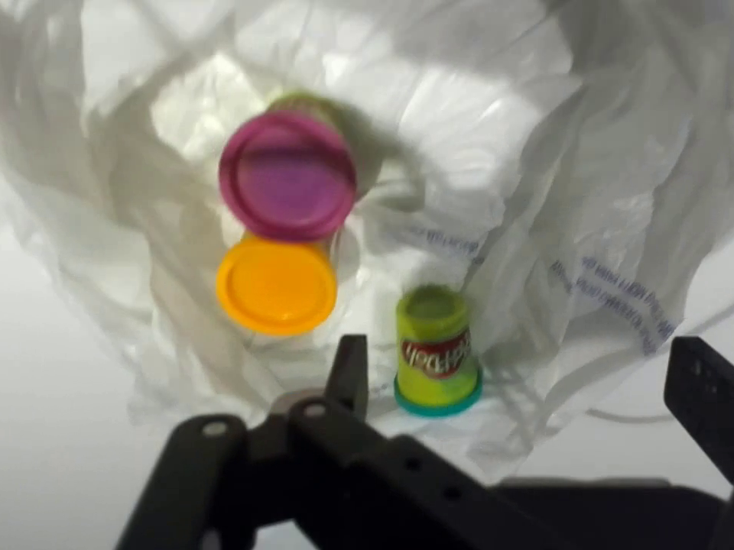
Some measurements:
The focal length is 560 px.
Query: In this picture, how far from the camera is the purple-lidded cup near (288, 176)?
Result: About 214 millimetres
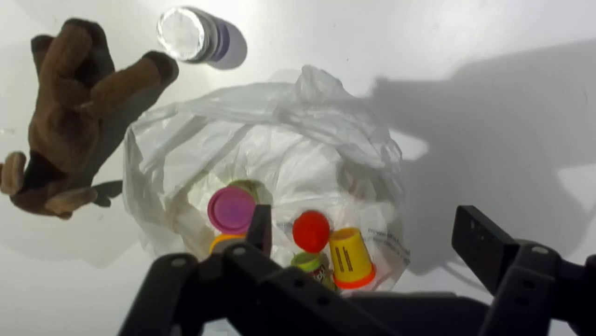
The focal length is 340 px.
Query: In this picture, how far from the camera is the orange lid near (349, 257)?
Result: About 386 millimetres
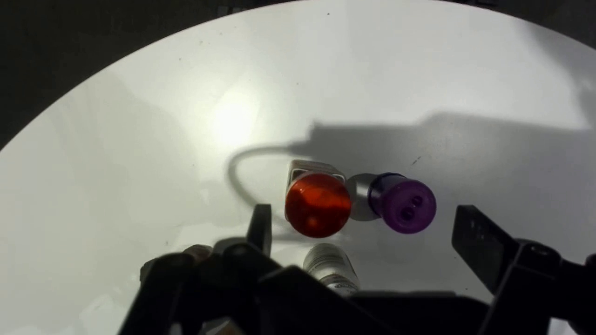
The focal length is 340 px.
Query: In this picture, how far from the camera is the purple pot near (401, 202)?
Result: About 274 millimetres
